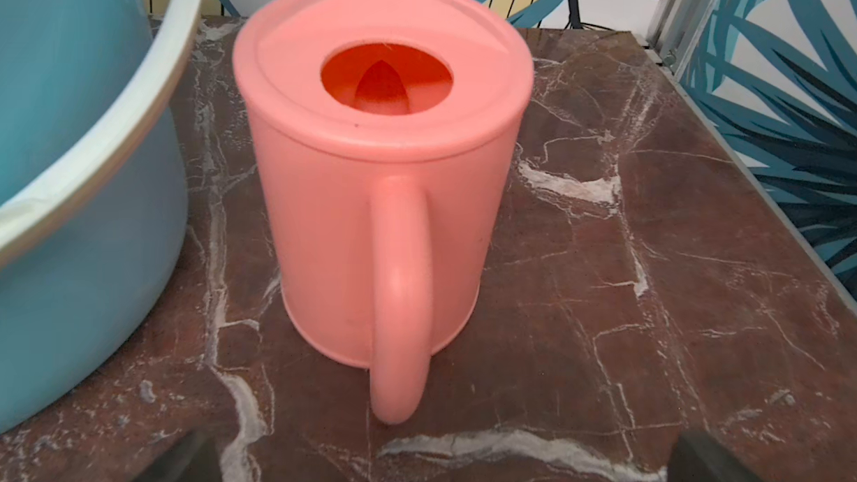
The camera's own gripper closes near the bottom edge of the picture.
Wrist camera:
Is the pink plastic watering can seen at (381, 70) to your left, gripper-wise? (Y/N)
Y.

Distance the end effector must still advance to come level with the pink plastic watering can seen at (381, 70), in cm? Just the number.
9.9

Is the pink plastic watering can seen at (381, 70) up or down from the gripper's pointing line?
up

